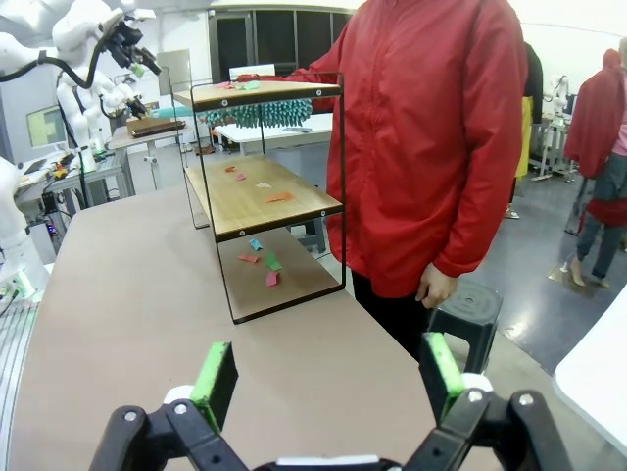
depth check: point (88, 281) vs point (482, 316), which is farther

point (482, 316)

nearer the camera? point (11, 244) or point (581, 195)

point (11, 244)

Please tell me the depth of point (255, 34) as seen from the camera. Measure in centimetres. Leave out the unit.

597.0

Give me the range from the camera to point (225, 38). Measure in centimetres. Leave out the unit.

574.5

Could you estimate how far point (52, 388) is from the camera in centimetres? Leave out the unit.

40.4

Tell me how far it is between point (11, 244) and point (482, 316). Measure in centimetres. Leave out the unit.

154.9

